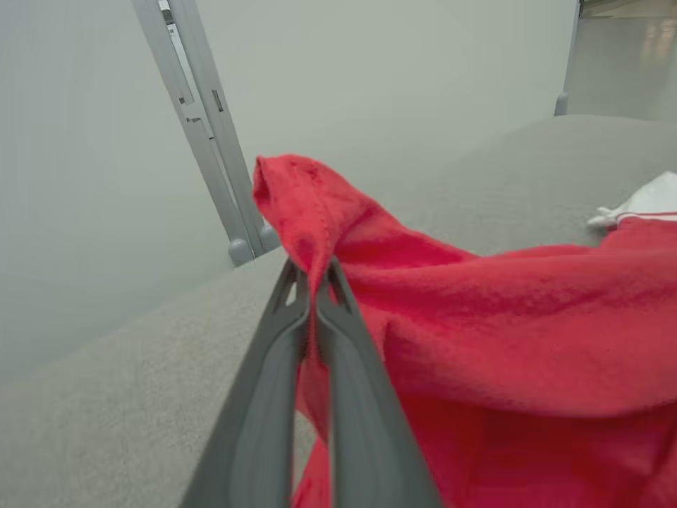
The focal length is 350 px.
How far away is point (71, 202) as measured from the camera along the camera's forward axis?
0.465m

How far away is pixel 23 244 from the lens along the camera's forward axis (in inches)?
17.81

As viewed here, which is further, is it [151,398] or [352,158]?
[352,158]

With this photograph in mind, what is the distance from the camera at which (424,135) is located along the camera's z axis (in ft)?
2.553

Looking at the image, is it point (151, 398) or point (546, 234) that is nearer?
point (151, 398)

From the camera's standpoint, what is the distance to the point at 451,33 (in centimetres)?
70.0

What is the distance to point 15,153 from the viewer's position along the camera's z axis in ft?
1.324

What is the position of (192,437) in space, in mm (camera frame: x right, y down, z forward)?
(-91, 116, 210)

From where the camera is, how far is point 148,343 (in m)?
0.289

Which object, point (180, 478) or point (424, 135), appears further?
point (424, 135)

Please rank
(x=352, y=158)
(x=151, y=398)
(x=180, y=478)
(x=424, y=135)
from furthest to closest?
(x=424, y=135)
(x=352, y=158)
(x=151, y=398)
(x=180, y=478)

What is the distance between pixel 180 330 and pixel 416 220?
0.265 m

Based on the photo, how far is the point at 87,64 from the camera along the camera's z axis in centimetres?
40.9

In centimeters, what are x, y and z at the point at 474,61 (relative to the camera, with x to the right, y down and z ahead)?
(29.4, -41.8, 76.2)

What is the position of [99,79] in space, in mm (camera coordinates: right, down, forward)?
(-323, -238, 423)

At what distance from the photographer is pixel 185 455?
200 millimetres

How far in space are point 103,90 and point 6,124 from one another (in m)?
0.128

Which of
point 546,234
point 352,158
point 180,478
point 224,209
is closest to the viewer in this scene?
point 180,478

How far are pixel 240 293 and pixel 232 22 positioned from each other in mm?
418

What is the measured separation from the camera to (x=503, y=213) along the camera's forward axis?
14.72 inches

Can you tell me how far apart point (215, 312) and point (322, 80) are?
0.469m

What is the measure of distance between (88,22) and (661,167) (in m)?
0.708

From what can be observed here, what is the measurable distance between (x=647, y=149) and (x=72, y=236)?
79.8 cm
